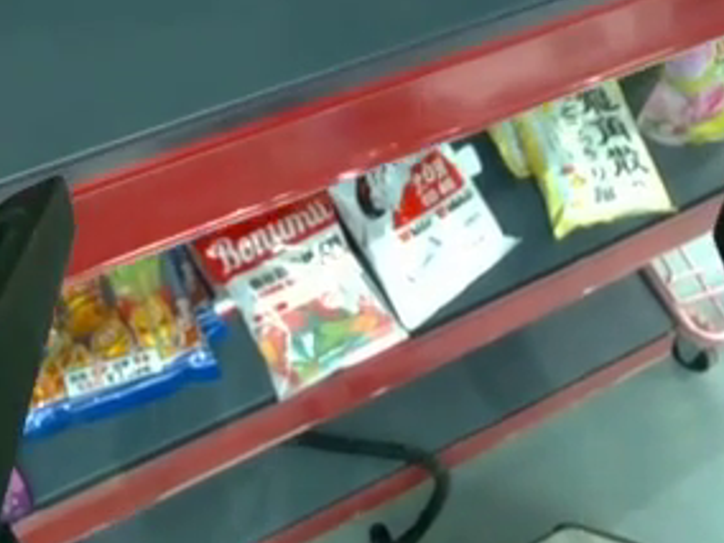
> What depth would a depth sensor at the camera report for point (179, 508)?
about 103.2 cm
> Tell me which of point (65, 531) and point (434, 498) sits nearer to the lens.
point (65, 531)
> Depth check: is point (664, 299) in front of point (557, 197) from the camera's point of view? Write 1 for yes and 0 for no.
0
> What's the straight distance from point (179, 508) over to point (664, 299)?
about 75.1 cm
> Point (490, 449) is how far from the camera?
about 123.0 cm
